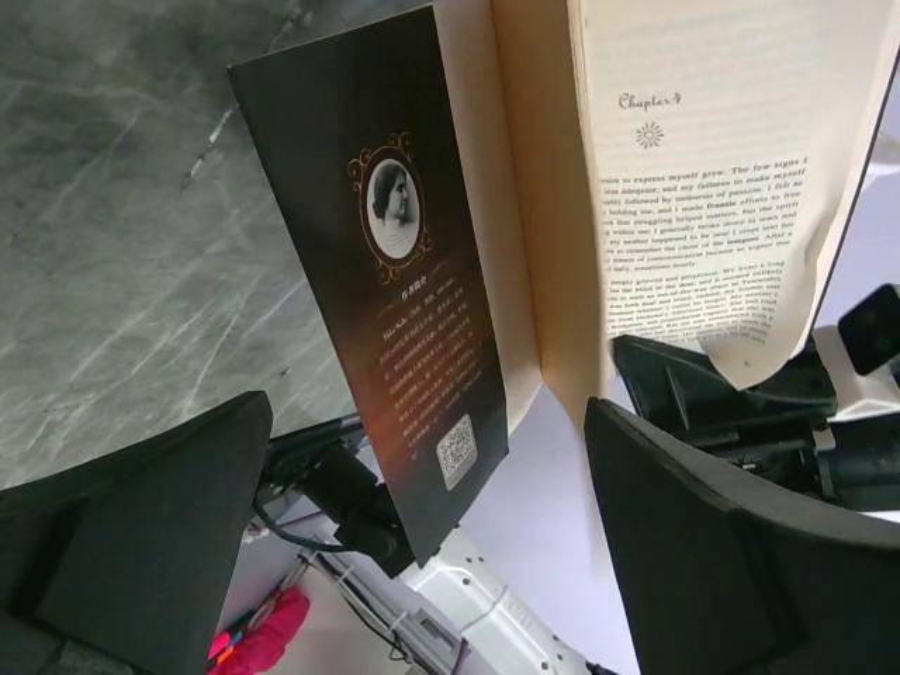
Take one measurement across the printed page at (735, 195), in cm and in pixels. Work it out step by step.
True size ~ 9.7 cm
Edge pixels: (591, 195), (855, 195)
Size in pixels = 855 - 591 = 264 px
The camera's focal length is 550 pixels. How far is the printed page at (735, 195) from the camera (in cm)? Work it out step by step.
Distance = focal length * true size / size in pixels = 550 * 9.7 / 264 = 20.2 cm
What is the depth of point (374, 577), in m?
0.85
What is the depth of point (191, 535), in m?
0.10
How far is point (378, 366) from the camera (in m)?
0.19
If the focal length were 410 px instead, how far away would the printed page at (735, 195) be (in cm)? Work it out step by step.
Distance = focal length * true size / size in pixels = 410 * 9.7 / 264 = 15.1 cm
